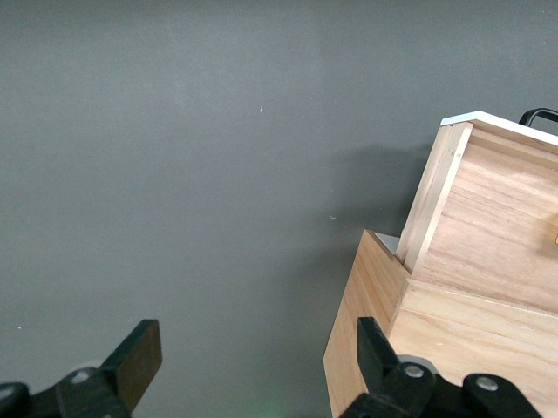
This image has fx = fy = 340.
With respect to the gripper tips, the lateral displacement of the black handle near (541, 112) is 30 cm to the right.
For the arm to point straight at the black handle near (541, 112), its up/down shift in the gripper's own frame is 16 cm up.
Counting only the direction the gripper points, the black handle near (541, 112) is ahead of the jaw tips by 23 cm.
